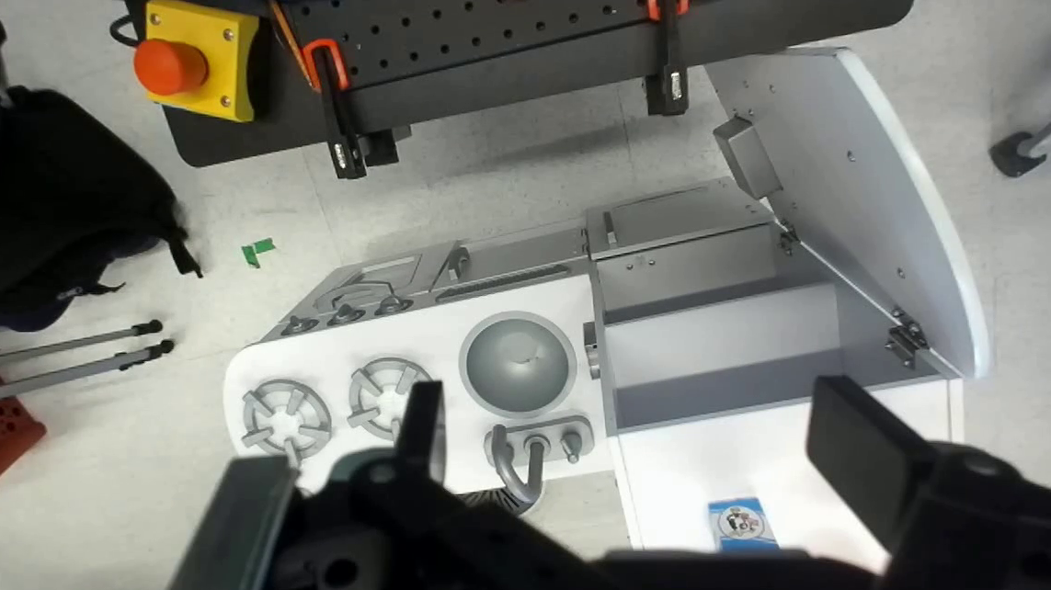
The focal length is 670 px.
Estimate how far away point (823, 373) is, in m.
0.617
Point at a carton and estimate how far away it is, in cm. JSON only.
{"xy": [742, 524], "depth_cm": 55.5}
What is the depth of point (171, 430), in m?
1.632
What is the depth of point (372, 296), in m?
1.048
